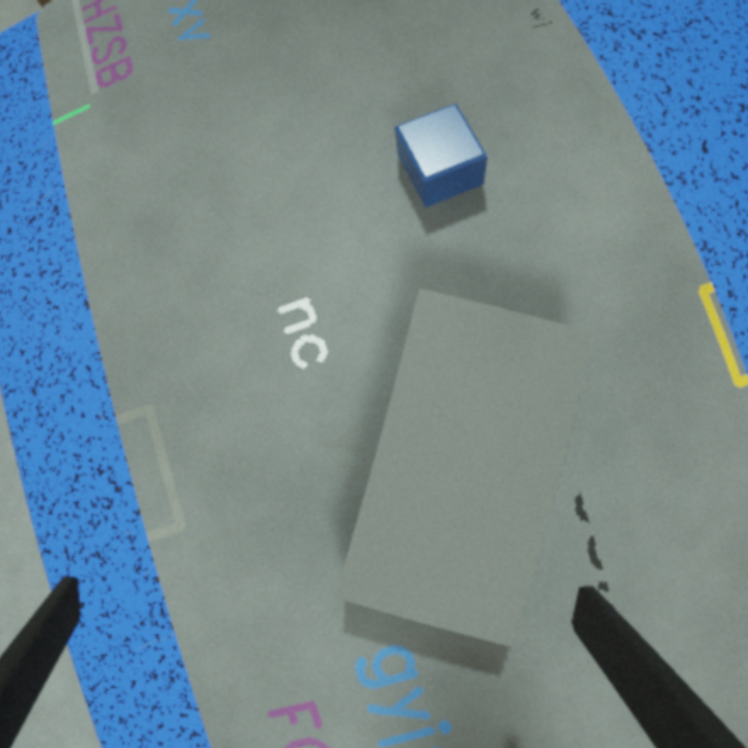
**Looking at the gripper, is the block at 466,468 off to its left or its right?**
right

**Compute the left/right, up/down and forward/back components of the move to the block at 441,155, in the hand frame.**
right by 4.4 cm, up by 9.6 cm, forward by 12.8 cm

**In the wrist view, how should the gripper be shifted to sit in line with pixel 544,152?**
right by 9.0 cm, up by 10.4 cm

**How far ahead along the tool axis is the block at 466,468 from the TCP?**
about 8.7 cm

